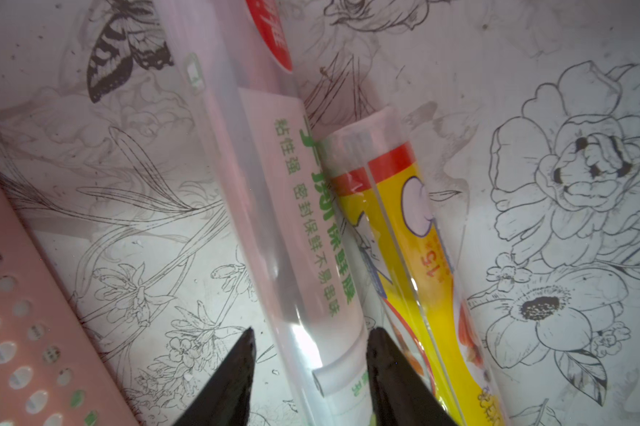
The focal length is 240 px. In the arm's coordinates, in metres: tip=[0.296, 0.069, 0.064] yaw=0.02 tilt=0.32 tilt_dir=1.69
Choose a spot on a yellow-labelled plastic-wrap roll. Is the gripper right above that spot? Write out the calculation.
Yellow-labelled plastic-wrap roll: pixel (366, 153)
Spot straight below the gripper: (315, 326)
Offset right in the image ≈ 0.020 m
Offset up in the image ≈ 0.069 m
Image right, in the arm's axes = (cos(yaw), sin(yaw)) = (cos(0.02), sin(0.02)) = (1.000, 0.020)
Image up, in the arm's axes = (-sin(yaw), cos(yaw)) = (-0.020, 1.000)
Move = offset right × image right + offset up × image up = 0.020 × (1.000, 0.020) + 0.069 × (-0.020, 1.000) = (0.019, 0.069) m
New position = tip + move = (0.296, 0.069) + (0.019, 0.069) = (0.315, 0.138) m
Distance to move = √(0.019² + 0.069²) = 0.072 m
Lined up (within 0.02 m)? 0.072 ≥ 0.02, so no
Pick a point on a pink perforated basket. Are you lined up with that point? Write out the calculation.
Pink perforated basket: pixel (42, 381)
Spot straight below the gripper: (315, 326)
Offset right in the image ≈ -0.145 m
Offset up in the image ≈ -0.043 m
Image right, in the arm's axes = (cos(yaw), sin(yaw)) = (cos(0.02), sin(0.02)) = (1.000, 0.020)
Image up, in the arm's axes = (-sin(yaw), cos(yaw)) = (-0.020, 1.000)
Move = offset right × image right + offset up × image up = -0.145 × (1.000, 0.020) + (-0.043) × (-0.020, 1.000) = (-0.144, -0.046) m
New position = tip + move = (0.296, 0.069) + (-0.144, -0.046) = (0.152, 0.023) m
Distance to move = √((-0.144)² + (-0.046)²) = 0.151 m
Lined up (within 0.02 m)? 0.151 ≥ 0.02, so no
